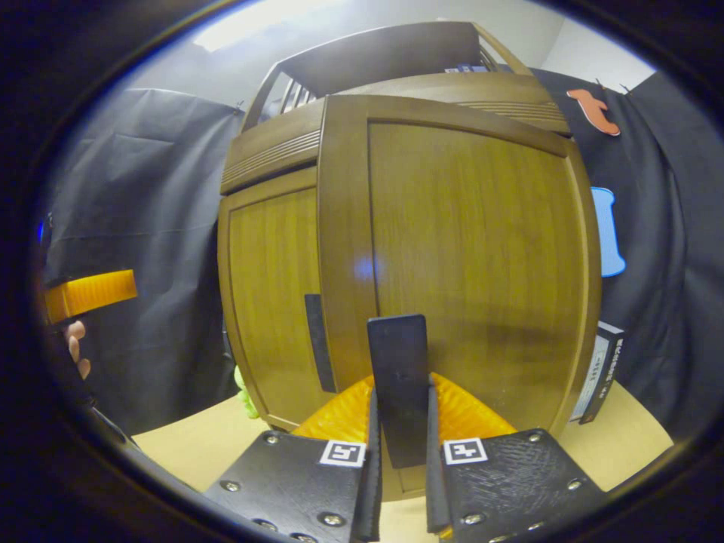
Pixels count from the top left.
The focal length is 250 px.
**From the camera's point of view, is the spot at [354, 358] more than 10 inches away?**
No

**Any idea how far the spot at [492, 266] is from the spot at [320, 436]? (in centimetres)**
Around 14.9 centimetres

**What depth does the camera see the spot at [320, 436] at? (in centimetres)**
Around 7.7 centimetres

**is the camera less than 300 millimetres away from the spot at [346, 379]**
Yes

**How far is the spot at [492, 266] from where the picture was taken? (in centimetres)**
Around 14.3 centimetres

